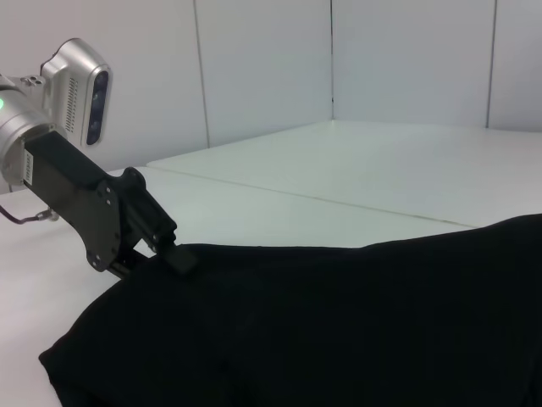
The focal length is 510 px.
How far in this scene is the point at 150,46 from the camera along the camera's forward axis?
3.317 ft

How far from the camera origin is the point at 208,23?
1.085 meters

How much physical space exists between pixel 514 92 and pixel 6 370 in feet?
3.373

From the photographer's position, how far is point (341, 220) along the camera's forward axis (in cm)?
59.6

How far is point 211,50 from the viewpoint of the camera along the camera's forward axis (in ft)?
3.614

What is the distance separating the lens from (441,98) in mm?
1162

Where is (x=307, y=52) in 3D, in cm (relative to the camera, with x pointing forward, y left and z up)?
(128.6, -7.9, 38.2)

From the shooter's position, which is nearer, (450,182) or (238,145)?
(450,182)

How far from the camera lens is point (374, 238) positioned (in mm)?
531

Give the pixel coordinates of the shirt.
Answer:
[339,322]

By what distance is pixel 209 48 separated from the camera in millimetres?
1099

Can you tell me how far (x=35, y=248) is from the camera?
1.843 ft

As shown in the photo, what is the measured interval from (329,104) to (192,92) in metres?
0.429

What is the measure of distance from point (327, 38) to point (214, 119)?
398 millimetres

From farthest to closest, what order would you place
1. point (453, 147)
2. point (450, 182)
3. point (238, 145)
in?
point (238, 145) > point (453, 147) > point (450, 182)

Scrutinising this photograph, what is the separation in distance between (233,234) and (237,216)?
6.8 centimetres

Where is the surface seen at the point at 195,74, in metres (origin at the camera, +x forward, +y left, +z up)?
(1.088, 0.171, 0.276)

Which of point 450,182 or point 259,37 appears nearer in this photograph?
point 450,182
